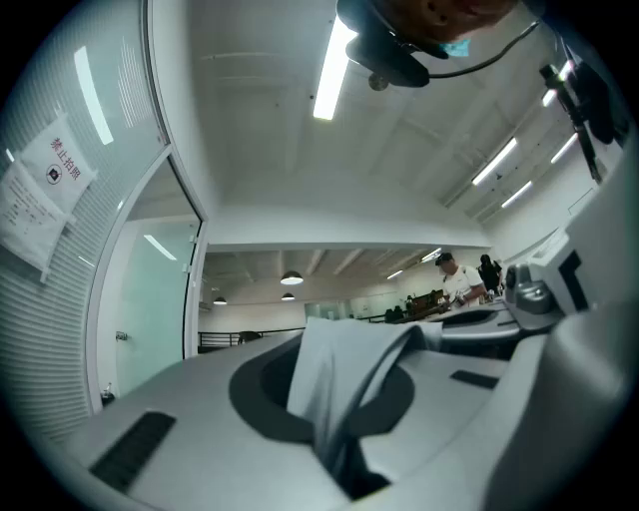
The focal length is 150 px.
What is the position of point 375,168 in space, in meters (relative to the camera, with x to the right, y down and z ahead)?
(1.095, -1.736, 2.631)

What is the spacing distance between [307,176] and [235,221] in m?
1.426

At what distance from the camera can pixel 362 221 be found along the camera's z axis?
2.303m

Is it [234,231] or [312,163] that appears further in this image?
[312,163]

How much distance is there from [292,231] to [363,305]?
6651 millimetres

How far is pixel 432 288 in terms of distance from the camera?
6119mm

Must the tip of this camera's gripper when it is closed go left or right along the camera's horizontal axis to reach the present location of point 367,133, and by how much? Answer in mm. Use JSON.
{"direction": "right", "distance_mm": 762}

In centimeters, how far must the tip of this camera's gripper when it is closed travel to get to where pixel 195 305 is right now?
165.3

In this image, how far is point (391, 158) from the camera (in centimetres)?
243.0

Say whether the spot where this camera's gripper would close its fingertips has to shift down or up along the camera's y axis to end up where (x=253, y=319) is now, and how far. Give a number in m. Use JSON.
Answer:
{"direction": "down", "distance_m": 2.770}

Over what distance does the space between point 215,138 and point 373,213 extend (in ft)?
8.397

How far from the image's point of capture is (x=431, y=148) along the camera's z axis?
2145 millimetres

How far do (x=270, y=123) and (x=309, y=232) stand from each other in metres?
1.641

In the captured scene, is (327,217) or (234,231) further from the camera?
(327,217)

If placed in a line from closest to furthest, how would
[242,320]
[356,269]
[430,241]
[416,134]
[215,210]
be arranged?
[215,210], [416,134], [430,241], [242,320], [356,269]

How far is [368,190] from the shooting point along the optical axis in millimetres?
2677

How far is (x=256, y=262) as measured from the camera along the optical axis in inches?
207.34

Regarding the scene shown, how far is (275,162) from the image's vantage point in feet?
7.219

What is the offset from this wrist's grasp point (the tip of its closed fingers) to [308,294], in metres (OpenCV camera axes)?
(-0.591, 1.799, 6.888)

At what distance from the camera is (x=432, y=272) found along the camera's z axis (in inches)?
246.35

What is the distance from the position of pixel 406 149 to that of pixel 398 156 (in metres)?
0.202

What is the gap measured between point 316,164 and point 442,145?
8.261ft

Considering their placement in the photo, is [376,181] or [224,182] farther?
[376,181]

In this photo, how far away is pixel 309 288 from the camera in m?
7.123

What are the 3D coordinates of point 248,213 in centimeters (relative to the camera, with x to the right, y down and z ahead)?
(-97.5, -58.1, 188.4)

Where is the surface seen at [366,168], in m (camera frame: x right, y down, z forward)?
(0.906, -1.713, 2.625)

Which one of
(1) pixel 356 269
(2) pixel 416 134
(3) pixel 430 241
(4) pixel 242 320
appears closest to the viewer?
(2) pixel 416 134
